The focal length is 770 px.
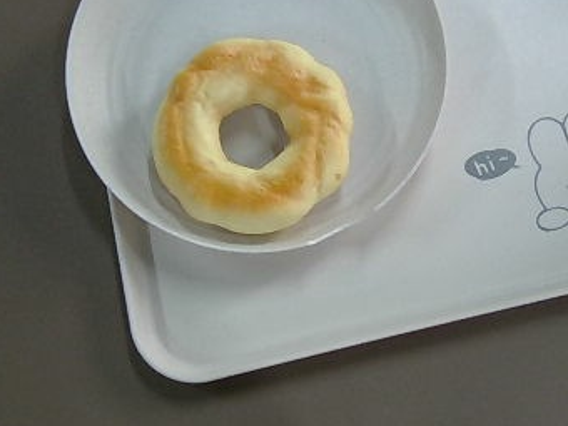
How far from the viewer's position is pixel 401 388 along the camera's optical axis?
38.4cm

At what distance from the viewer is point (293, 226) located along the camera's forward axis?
401 millimetres

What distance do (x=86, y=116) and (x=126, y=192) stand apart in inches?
1.88

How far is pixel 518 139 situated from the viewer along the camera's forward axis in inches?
16.35

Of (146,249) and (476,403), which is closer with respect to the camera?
(476,403)

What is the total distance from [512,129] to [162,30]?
20.0cm

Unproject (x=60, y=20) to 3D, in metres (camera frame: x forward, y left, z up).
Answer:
(0.455, 0.128, 0.110)

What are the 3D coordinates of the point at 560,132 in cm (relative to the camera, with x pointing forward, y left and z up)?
(41.4, -15.1, 4.4)

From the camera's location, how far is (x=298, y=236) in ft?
1.301

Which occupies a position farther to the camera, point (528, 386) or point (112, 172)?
point (112, 172)

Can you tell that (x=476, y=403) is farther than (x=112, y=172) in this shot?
No

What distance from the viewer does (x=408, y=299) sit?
39.5cm

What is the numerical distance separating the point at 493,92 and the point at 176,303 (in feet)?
0.679

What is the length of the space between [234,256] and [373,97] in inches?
4.51

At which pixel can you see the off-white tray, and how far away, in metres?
(527,264), 0.396 metres

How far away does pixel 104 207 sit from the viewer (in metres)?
0.422

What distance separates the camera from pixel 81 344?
1.319ft

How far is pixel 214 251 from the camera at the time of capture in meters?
0.409
